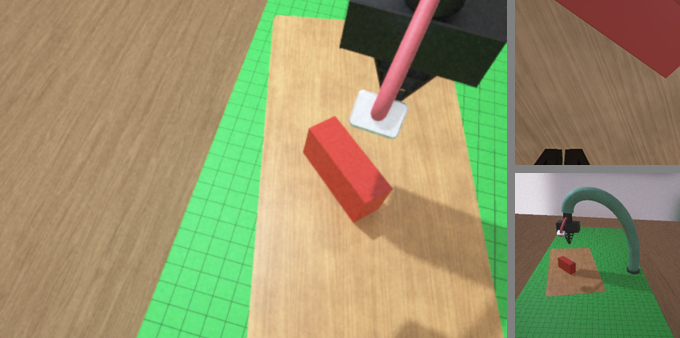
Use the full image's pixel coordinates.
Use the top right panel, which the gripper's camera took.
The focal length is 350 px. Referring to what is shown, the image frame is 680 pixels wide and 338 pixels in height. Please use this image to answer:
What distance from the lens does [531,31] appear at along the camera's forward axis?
31.4cm

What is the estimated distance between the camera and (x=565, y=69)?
0.338 metres

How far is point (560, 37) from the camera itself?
0.317 meters

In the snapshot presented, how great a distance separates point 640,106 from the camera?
1.188ft

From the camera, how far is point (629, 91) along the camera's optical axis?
0.351 metres

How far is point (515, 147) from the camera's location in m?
0.403

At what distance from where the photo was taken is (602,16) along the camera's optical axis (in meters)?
0.225

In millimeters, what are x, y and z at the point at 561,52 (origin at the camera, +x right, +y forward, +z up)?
(-34, 327, 28)

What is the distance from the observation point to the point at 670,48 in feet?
0.779

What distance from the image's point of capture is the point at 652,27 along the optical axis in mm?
229
